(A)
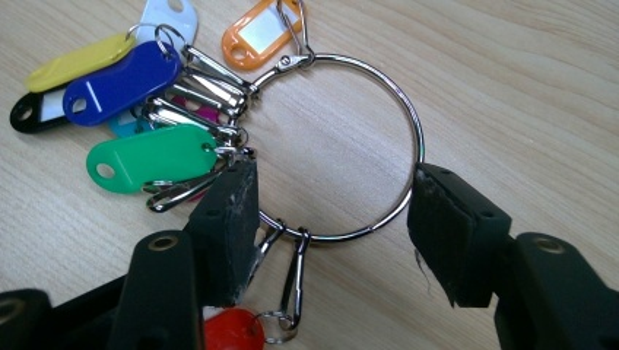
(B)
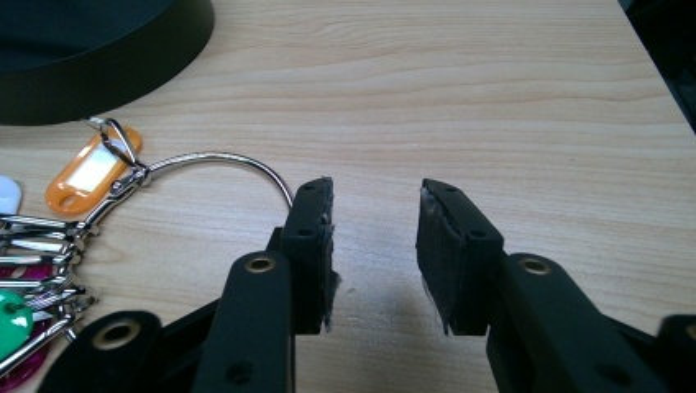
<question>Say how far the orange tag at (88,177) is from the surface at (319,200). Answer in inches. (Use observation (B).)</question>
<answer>They're about 4.7 inches apart.</answer>
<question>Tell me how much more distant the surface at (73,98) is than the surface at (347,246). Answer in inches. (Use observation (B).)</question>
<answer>1.3 inches more distance.</answer>
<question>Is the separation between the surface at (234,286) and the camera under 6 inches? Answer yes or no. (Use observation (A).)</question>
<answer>Yes</answer>
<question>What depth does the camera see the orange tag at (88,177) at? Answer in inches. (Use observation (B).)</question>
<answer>5.9 inches, roughly.</answer>
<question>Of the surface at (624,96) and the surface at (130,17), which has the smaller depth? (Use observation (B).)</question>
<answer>The surface at (624,96).</answer>
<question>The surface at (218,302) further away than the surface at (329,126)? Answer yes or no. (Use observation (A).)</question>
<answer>No</answer>
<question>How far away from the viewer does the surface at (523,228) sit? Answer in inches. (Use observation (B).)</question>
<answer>Its depth is about 5.3 inches.</answer>
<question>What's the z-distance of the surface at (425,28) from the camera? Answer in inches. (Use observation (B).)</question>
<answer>8.2 inches, roughly.</answer>
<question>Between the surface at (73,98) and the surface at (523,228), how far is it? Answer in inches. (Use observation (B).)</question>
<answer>Approximately 8.1 inches.</answer>
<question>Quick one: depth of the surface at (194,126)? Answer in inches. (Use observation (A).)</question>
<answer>I'd estimate 4.6 inches.</answer>
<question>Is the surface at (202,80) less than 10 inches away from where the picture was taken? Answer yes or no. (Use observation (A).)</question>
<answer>Yes</answer>
